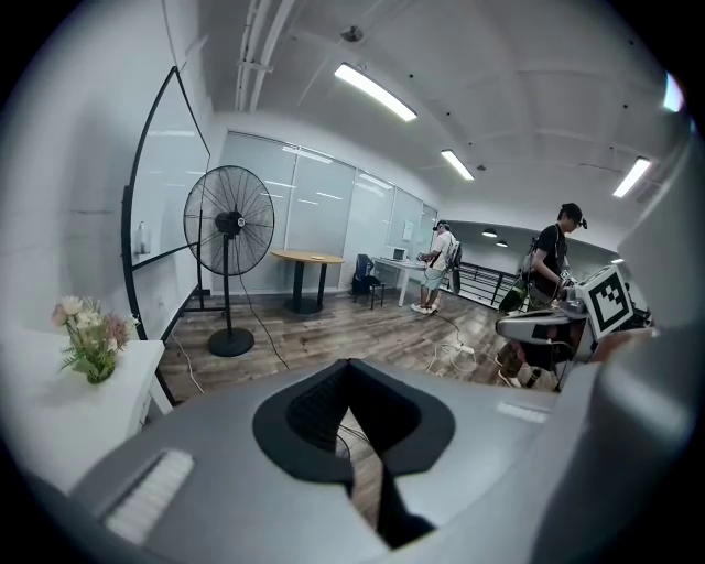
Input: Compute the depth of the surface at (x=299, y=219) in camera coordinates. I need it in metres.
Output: 2.53 metres.
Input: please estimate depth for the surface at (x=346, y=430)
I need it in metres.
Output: The depth is 0.77 metres.
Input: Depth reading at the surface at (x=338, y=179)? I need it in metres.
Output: Somewhere near 2.69 metres.
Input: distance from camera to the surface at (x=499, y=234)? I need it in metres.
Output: Somewhere near 4.44 metres.
